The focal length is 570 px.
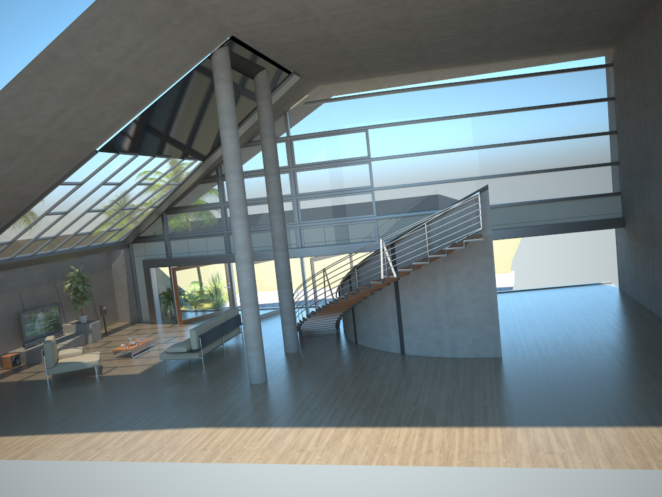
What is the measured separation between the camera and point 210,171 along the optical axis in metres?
18.7

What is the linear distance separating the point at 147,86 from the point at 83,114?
1323 millimetres

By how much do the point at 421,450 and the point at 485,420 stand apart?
55.3 inches

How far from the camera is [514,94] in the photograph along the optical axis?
16.9 meters

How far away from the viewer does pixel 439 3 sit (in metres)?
10.8

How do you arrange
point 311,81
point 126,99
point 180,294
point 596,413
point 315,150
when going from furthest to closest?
1. point 180,294
2. point 315,150
3. point 311,81
4. point 126,99
5. point 596,413

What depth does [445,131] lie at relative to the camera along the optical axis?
1708cm

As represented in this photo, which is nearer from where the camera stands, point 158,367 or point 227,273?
point 158,367

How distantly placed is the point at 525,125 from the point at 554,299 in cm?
525

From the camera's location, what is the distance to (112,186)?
14.7m

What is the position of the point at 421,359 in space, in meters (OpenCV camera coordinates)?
(1.97, 2.43, 12.55)

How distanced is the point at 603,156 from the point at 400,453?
41.0ft

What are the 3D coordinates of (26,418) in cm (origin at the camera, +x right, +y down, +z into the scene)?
(-603, 337, 1137)

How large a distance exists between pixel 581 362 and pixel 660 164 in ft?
17.2

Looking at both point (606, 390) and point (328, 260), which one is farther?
point (328, 260)

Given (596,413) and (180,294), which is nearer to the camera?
(596,413)

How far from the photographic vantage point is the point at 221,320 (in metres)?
15.1

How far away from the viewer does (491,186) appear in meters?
17.2

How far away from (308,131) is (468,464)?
1229 cm

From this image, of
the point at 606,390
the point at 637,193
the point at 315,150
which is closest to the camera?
the point at 606,390

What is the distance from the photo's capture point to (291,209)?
59.3 ft

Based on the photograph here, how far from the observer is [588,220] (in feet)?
54.9

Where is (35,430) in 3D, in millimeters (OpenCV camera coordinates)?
(-5493, 3368, 10647)
